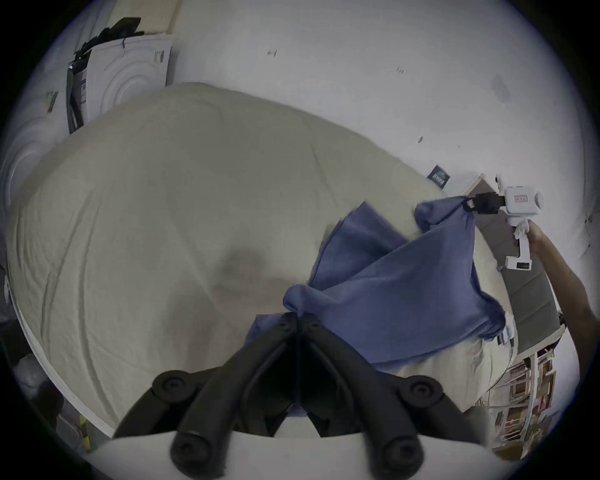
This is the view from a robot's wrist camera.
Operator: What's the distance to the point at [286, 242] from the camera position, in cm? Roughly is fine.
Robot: approximately 22 cm
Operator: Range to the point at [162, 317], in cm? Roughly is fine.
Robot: approximately 12 cm
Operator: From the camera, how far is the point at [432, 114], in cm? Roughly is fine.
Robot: approximately 67 cm
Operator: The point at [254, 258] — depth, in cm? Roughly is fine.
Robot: approximately 19 cm
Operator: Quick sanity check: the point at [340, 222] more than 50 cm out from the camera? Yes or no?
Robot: no
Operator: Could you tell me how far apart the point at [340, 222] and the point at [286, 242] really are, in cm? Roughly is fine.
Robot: approximately 10 cm
